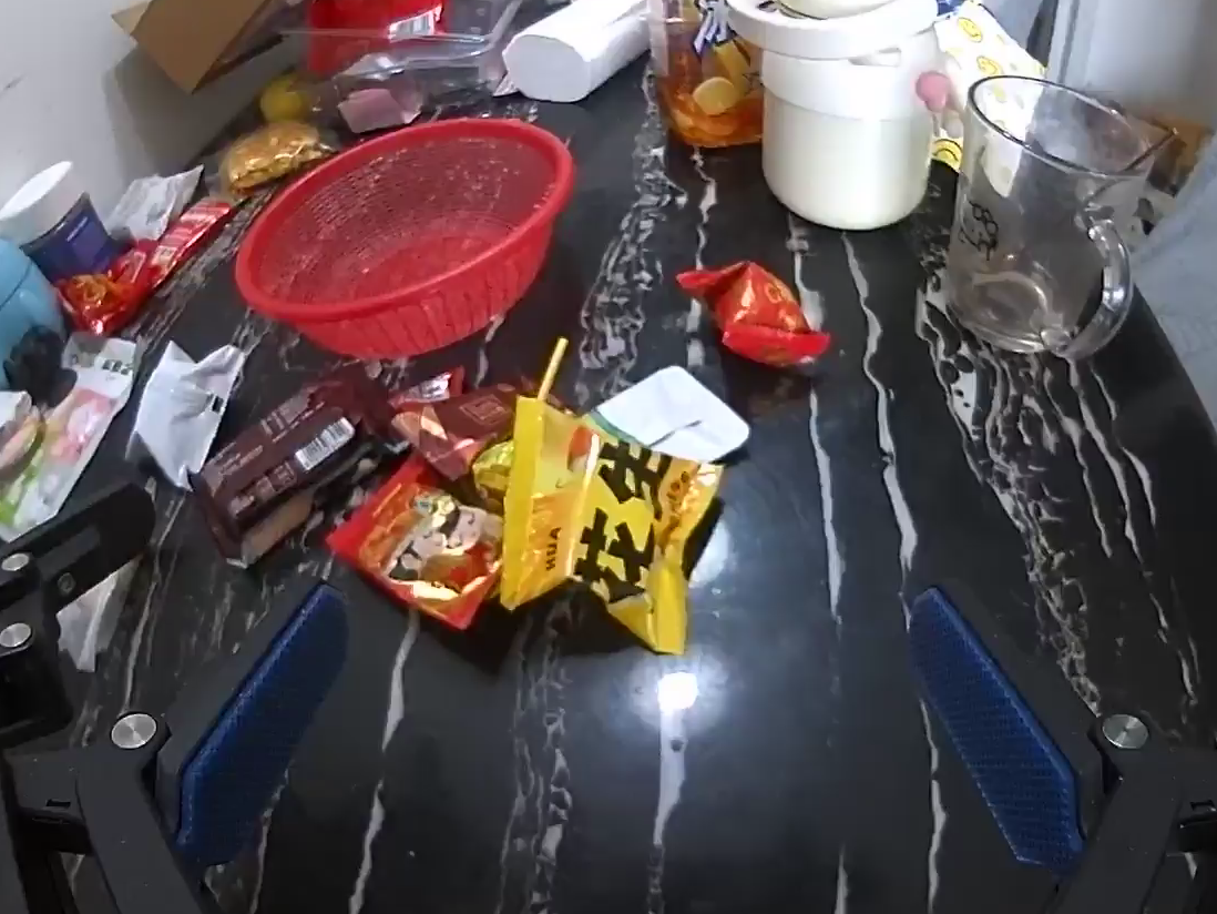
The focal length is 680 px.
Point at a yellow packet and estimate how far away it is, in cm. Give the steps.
Location: (603, 515)
Edge pixels: (504, 505), (688, 544)
Apparent size = √((688 - 504)² + (544 - 505)²) = 188 px
Physical size ≈ 6.2 cm
Depth = focal length × physical size / apparent size = 680 × 6.2 / 188 = 22.4 cm
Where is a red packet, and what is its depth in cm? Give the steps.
Location: (764, 324)
Edge pixels: (717, 270), (797, 365)
Apparent size = √((797 - 717)² + (365 - 270)²) = 124 px
Physical size ≈ 5.4 cm
Depth = focal length × physical size / apparent size = 680 × 5.4 / 124 = 29.6 cm
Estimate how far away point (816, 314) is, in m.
0.318
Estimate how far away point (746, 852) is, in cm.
16.8
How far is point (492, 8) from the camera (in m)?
0.530
